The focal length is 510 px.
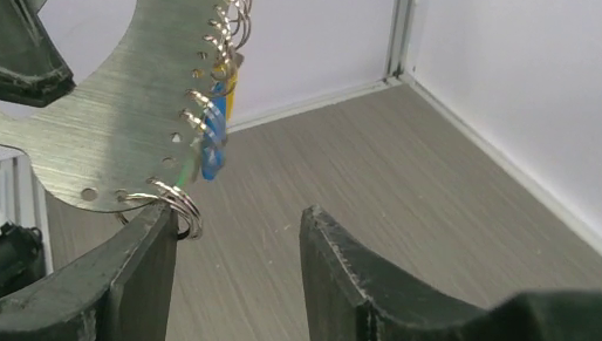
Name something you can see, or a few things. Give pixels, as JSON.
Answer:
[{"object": "end ring", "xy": [177, 205]}]

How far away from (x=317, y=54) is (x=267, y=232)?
0.41 metres

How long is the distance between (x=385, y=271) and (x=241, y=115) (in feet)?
2.93

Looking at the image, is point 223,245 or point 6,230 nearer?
point 6,230

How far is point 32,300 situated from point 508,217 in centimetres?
78.3

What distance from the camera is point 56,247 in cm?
71.4

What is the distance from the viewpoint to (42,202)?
2.548 ft

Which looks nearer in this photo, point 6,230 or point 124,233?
point 124,233

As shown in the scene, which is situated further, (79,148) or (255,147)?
(255,147)

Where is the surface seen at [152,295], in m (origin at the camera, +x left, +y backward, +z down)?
(0.032, -0.106, 0.027)

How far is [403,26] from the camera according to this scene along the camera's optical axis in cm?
102.1

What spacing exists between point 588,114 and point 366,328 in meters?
0.76

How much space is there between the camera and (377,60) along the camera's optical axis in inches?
42.37

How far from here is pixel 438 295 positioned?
0.08 m

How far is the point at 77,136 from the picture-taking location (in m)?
0.14

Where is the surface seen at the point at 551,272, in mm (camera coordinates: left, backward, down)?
(-327, -707, 134)

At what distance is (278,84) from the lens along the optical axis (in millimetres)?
1002

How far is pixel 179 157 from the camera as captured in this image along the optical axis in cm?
14.3
